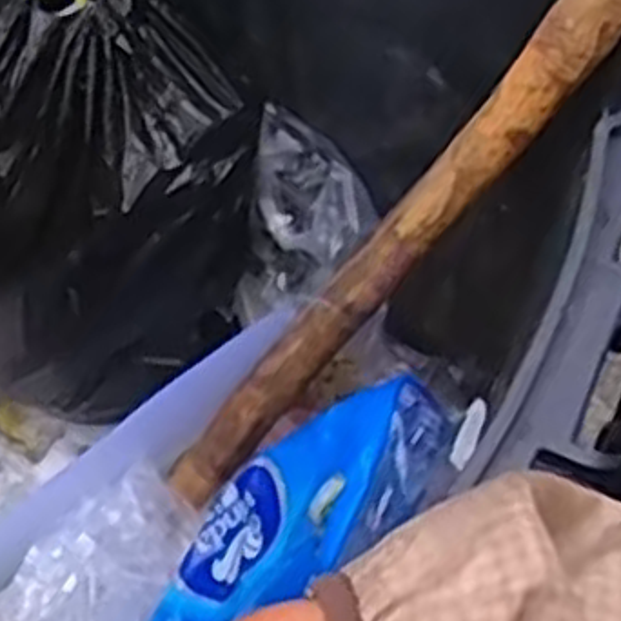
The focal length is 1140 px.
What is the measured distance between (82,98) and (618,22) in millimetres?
328

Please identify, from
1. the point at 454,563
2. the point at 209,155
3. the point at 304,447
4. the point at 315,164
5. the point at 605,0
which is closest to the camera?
the point at 454,563

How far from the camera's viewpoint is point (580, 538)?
1.274ft

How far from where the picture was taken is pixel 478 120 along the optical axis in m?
0.63

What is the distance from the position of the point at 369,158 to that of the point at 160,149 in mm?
158

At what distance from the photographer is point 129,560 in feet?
2.37

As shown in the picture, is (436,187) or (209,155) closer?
(436,187)

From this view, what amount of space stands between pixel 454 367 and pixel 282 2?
1.004 feet

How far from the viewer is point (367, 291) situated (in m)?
0.70

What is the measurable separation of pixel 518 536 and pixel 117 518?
44.6 cm

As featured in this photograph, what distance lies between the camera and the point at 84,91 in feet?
2.35

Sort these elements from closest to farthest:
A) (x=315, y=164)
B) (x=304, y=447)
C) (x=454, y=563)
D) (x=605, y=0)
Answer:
1. (x=454, y=563)
2. (x=605, y=0)
3. (x=304, y=447)
4. (x=315, y=164)

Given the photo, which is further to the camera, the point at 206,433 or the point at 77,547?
the point at 206,433

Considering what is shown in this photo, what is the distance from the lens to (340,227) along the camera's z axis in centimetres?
76.0

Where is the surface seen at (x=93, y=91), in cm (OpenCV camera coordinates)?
(-13.8, -13.9, 71.5)

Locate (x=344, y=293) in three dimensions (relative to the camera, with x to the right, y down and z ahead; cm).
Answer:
(2.0, -1.1, 70.8)

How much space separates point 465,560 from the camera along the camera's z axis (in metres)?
0.32

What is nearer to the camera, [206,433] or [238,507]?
[238,507]

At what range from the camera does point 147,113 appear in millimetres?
721

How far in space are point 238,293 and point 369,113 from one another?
21.7 cm

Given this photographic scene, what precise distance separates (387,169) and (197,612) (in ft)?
1.05

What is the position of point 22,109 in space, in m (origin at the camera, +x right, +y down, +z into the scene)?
(-0.186, -0.130, 0.723)

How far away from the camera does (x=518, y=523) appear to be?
1.046ft
